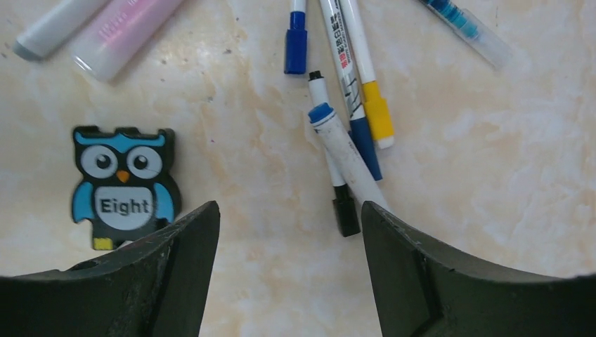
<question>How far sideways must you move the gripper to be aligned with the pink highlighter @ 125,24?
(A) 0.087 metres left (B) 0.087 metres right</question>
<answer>A</answer>
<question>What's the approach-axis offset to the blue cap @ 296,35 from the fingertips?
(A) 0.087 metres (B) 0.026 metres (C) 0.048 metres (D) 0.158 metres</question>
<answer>A</answer>
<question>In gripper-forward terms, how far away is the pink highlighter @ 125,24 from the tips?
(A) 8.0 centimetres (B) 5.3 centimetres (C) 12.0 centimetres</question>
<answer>A</answer>
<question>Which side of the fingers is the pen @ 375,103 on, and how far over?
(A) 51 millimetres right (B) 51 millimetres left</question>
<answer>A</answer>
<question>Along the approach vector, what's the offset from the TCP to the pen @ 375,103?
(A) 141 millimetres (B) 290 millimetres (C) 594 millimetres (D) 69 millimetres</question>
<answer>D</answer>
